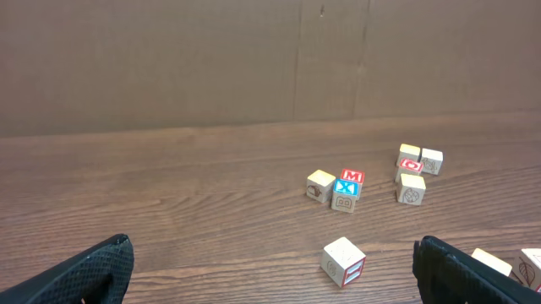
**Test: the white block width greater than 1.3 inches? (yes/no)**
Yes

